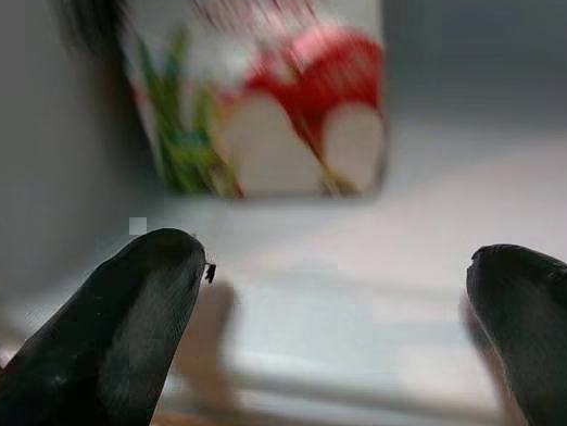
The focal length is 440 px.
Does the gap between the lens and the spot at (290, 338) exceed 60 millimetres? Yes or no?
yes
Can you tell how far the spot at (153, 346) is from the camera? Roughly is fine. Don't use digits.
seventy-nine millimetres
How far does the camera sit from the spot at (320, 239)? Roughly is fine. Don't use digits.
one hundred forty-seven millimetres
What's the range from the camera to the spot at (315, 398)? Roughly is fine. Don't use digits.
one hundred fifteen millimetres
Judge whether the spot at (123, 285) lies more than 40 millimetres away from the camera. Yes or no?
yes
